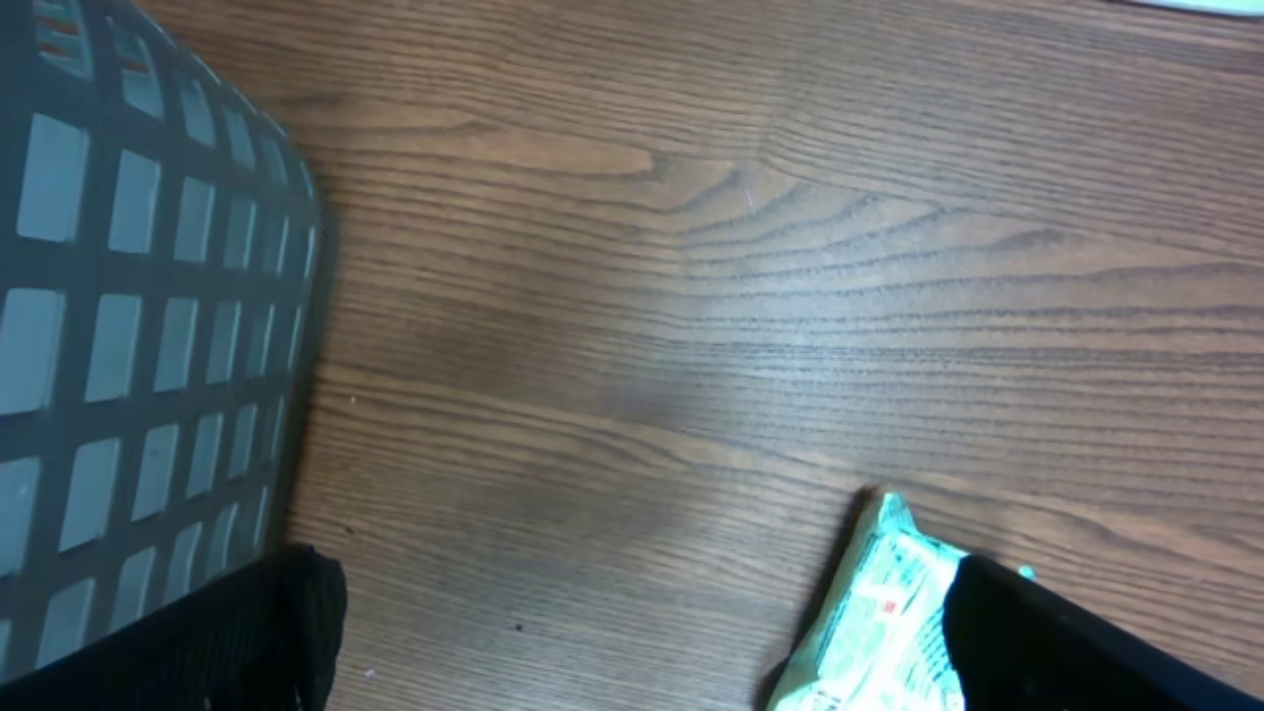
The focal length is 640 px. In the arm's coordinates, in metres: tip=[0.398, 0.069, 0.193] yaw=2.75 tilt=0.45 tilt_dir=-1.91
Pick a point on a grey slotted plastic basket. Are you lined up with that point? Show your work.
Grey slotted plastic basket: at (168, 230)
Going straight down, the gripper lands at: (641, 429)
Gap right in the picture ≈ -0.122 m
Gap up in the picture ≈ 0.065 m
Picture right, in the arm's axes = (cos(yaw), sin(yaw)) = (cos(2.75), sin(2.75)) = (-0.924, 0.382)
Picture up, in the arm's axes = (-sin(yaw), cos(yaw)) = (-0.382, -0.924)
Move = gap right · picture right + gap up · picture up = -0.122 · (-0.924, 0.382) + 0.065 · (-0.382, -0.924) = (0.088, -0.107) m
Goal = tip + move = (0.398, 0.069) + (0.088, -0.107) = (0.486, -0.038) m
Distance to move = √(0.088² + (-0.107)²) = 0.139 m
Lined up (within 0.02 m)? 0.139 ≥ 0.02, so no
